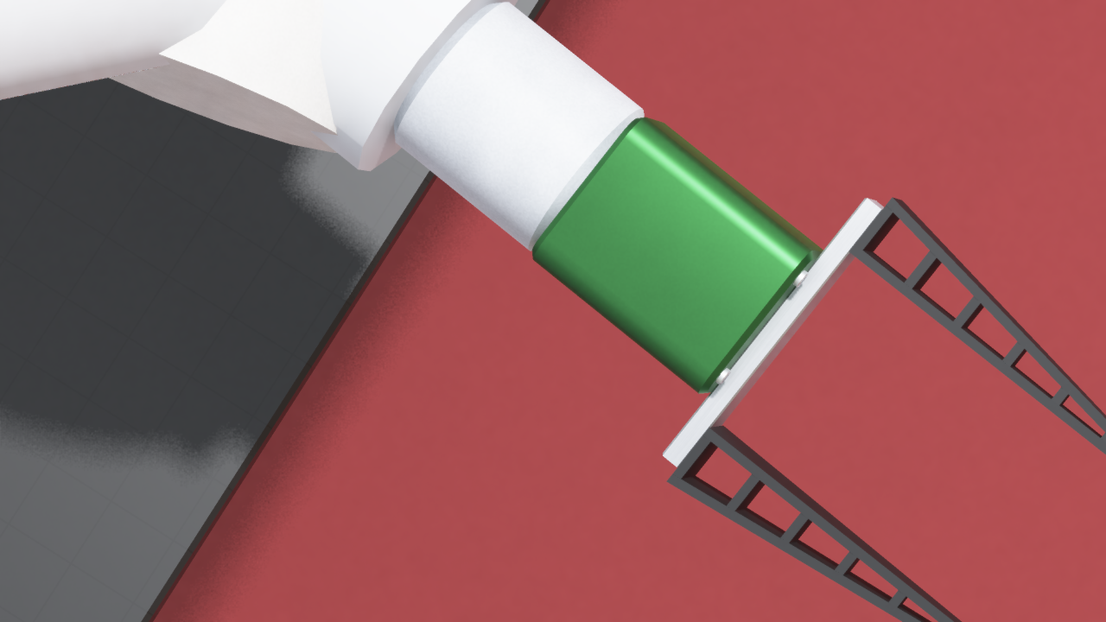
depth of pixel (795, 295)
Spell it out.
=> one hundred thirty centimetres
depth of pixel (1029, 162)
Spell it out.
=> two hundred nineteen centimetres
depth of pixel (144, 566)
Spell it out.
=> one hundred fifty-four centimetres
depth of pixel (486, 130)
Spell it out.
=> one hundred thirty centimetres
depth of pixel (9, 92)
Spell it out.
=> one hundred twenty-five centimetres
